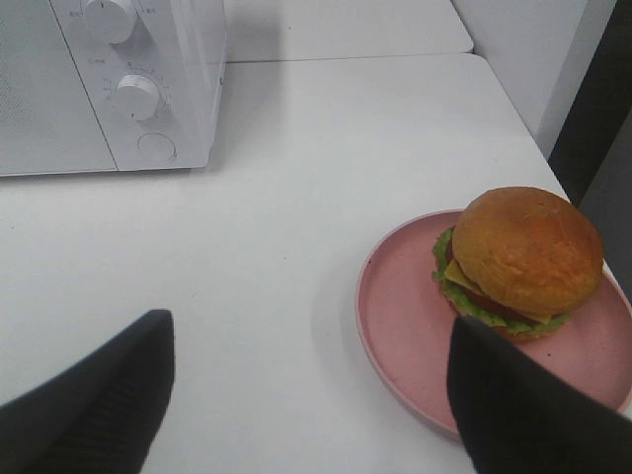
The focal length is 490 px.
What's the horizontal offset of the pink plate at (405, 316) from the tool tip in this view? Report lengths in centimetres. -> Approximately 7.8 centimetres right.
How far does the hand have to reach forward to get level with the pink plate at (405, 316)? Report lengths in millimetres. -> The pink plate at (405, 316): 246 millimetres.
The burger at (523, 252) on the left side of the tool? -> No
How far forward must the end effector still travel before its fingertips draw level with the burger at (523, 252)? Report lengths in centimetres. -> Around 20.2 centimetres forward.
